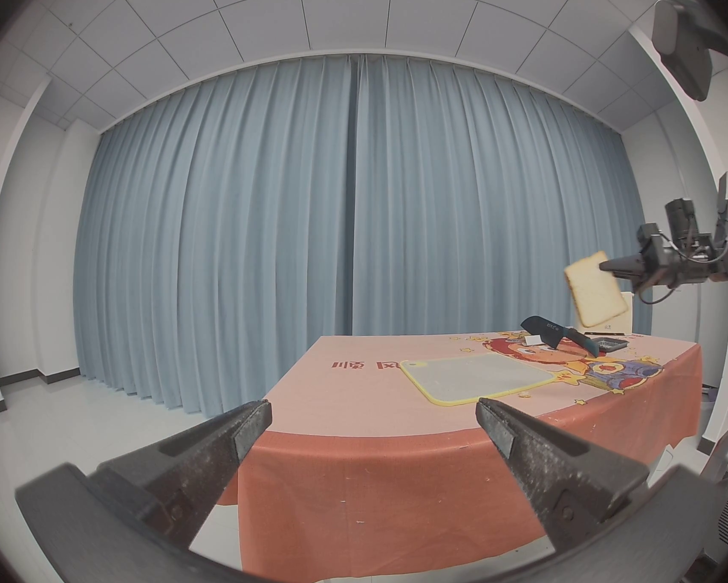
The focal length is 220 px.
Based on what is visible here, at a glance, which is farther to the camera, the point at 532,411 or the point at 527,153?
the point at 527,153

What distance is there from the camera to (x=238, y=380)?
1295 millimetres

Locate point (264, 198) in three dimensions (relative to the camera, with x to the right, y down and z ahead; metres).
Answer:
(-0.639, -0.600, 1.278)

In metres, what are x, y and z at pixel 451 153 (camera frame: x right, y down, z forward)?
(0.579, -0.920, 1.262)

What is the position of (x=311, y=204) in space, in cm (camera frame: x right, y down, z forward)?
(-31.4, -51.9, 125.0)

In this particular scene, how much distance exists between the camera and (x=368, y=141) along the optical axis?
4.120ft

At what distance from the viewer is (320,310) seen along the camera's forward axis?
1249mm

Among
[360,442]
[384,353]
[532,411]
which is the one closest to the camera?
[360,442]

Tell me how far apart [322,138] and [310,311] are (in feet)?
3.678

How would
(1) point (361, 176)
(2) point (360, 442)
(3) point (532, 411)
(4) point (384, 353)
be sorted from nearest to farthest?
1. (2) point (360, 442)
2. (3) point (532, 411)
3. (4) point (384, 353)
4. (1) point (361, 176)

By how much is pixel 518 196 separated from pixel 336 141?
1276mm

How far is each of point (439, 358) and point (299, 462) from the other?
0.390m

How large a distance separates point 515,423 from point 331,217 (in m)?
1.295

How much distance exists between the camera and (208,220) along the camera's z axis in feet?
4.149

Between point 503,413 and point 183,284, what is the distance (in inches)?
69.35

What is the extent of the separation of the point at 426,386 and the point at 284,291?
111.3cm

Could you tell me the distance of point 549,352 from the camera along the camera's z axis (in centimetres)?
44.8

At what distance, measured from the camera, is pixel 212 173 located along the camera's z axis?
126.4cm

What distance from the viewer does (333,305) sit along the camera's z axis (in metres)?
1.219

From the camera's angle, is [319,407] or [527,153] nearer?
[319,407]

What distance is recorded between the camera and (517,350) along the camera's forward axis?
498 millimetres

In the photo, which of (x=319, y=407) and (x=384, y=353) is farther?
(x=384, y=353)

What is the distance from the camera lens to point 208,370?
1271mm
